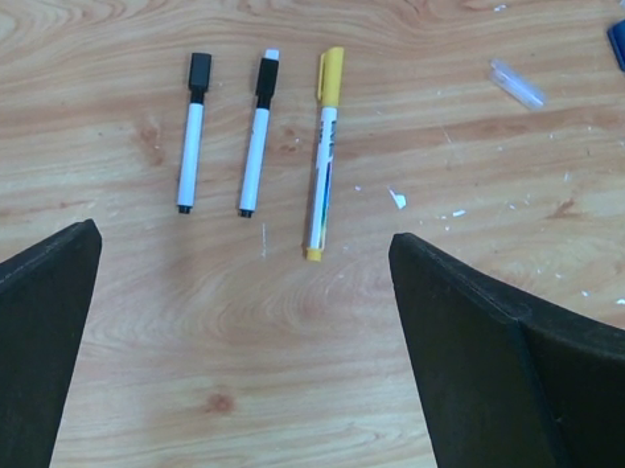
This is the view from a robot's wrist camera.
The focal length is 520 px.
If a detector's box for the white pen at pixel (x=267, y=77) landed squarely on the blue cap at pixel (x=623, y=36), is the box displaced to the left or right of where it belongs?
a) left
b) right

b) right

In a right-to-left scan of the image, is the blue cap at pixel (x=623, y=36) met after or before the midpoint?
a) before
b) after

a) before

